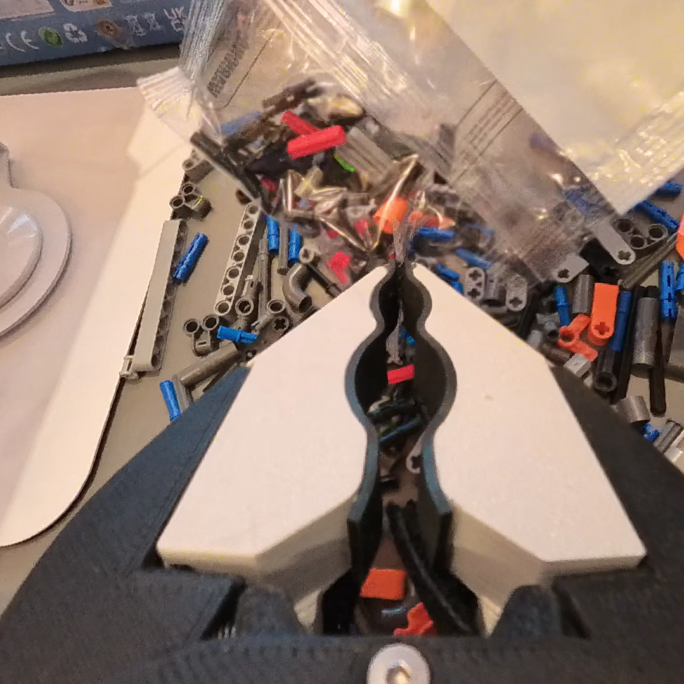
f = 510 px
Estimate the distance between the camera and pixel <78, 559>. -> Around 6.9 cm.
Which one is farther, camera-wise: pixel <591, 40> or pixel <338, 506>? -> Pixel <591, 40>, it's more distant.
I'm trying to tell which is farther from the camera, pixel <23, 22> or pixel <311, 108>. -> That would be pixel <23, 22>.
Let me check the distance from pixel <338, 506> to pixel <78, 559>. -> About 3.2 cm apart.
what depth is pixel <276, 130> at -> 13.8 cm.
Depth of pixel <146, 308> from the viewer? -> Roughly 22.2 cm from the viewpoint.
What's the 3D distance pixel <311, 108> to pixel <146, 308>? -> Estimated: 12.4 cm.
